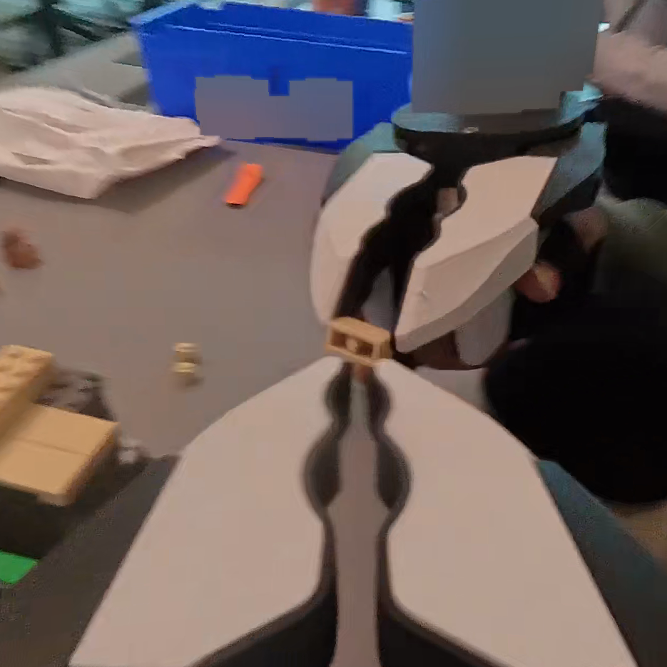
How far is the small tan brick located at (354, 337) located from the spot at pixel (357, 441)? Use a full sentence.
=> The small tan brick located at (354, 337) and the spot at pixel (357, 441) sit about 0.175 meters from each other.
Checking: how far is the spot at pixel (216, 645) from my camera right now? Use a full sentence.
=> The camera sees the spot at pixel (216, 645) at a depth of 0.062 meters.
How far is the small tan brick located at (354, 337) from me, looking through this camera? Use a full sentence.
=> The picture puts the small tan brick located at (354, 337) at a depth of 0.148 meters.
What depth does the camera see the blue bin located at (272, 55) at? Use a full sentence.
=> Seen from the camera, the blue bin located at (272, 55) lies at a depth of 0.622 meters.
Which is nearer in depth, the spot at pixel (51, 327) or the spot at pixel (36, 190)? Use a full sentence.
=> Between the spot at pixel (51, 327) and the spot at pixel (36, 190), the one closer to the camera is the spot at pixel (51, 327).
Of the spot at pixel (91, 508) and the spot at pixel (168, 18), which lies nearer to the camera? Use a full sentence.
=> Of the spot at pixel (91, 508) and the spot at pixel (168, 18), the camera is closer to the spot at pixel (91, 508).
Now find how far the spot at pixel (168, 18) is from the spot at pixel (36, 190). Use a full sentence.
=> The direct distance between the spot at pixel (36, 190) and the spot at pixel (168, 18) works out to 0.295 meters.
